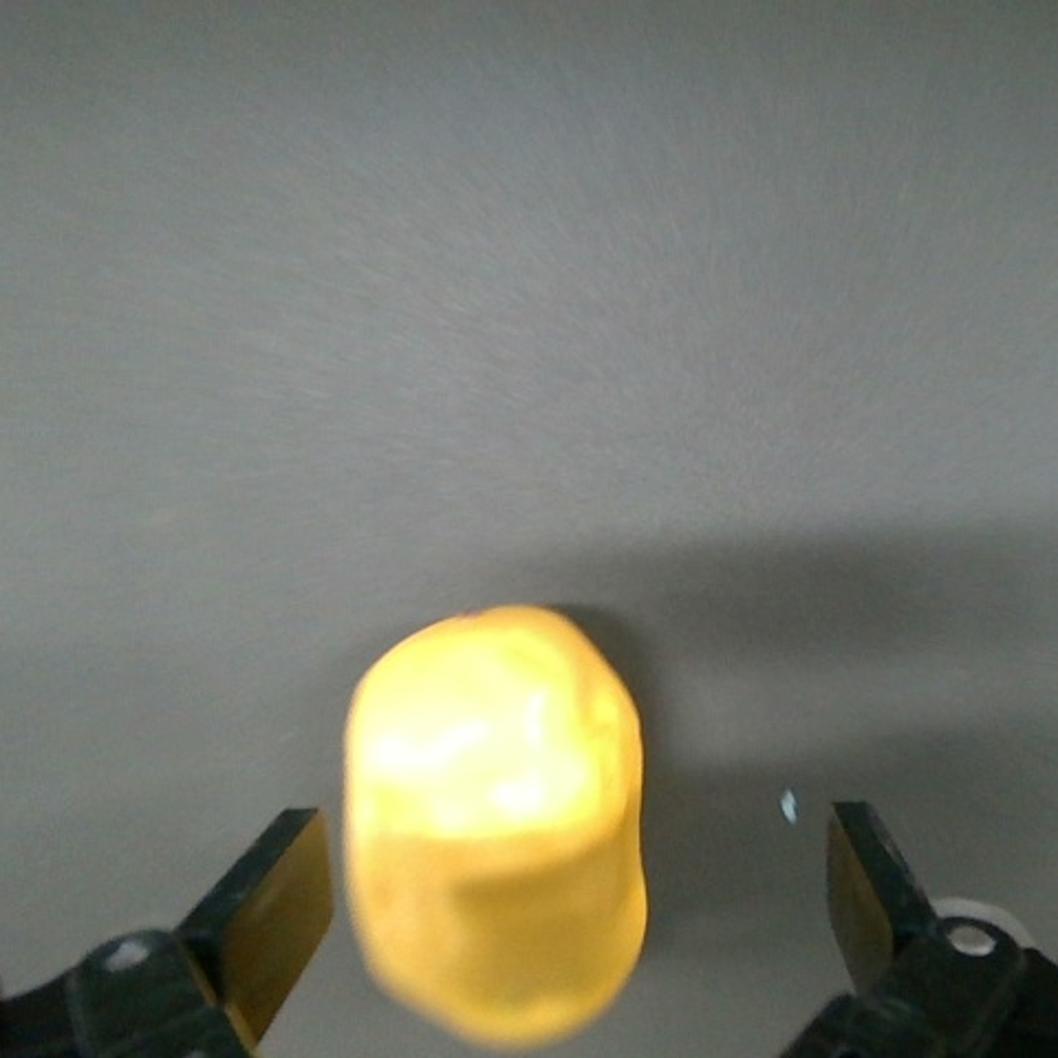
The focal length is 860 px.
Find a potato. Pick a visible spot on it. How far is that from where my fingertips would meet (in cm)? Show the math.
Where the fingertips would meet: at (581, 861), depth ~ 16.4 cm
Potato: at (497, 818), depth ~ 15.7 cm
Forward = object depth - fingertip depth = 15.7 - 16.4 = -0.7 cm
Right of the fingertips ~ -1.5 cm
Down from the fingertips ~ -1.1 cm
Distance = sqrt(forward**2 + right**2 + down**2) = sqrt((-0.7)**2 + (-1.5)**2 + (-1.1)**2) = 2.0 cm
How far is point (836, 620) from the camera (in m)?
0.21
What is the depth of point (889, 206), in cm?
19.9
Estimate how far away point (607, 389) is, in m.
0.20
